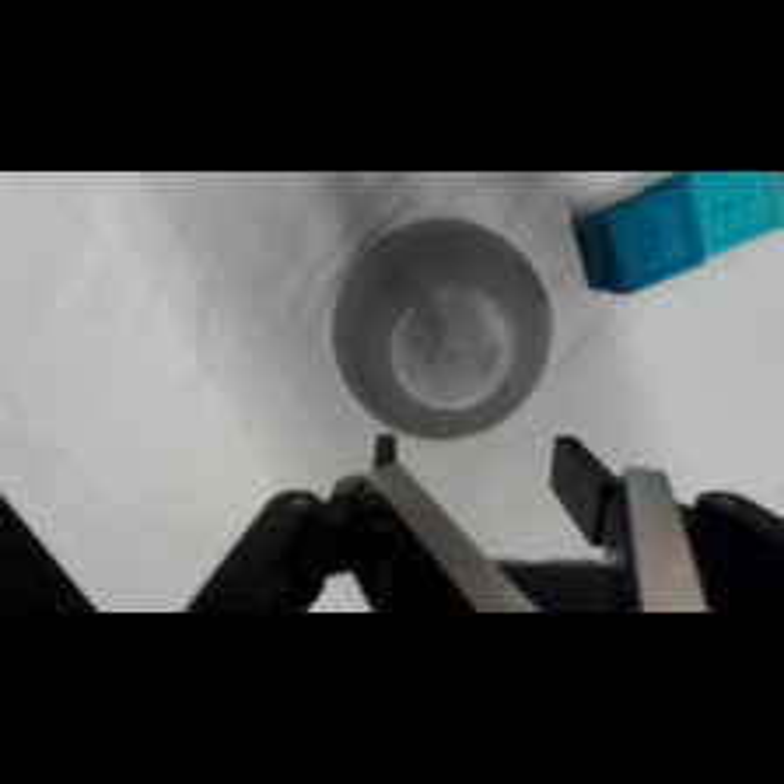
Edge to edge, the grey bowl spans 153 millimeters.
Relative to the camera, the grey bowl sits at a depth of 283 millimeters.
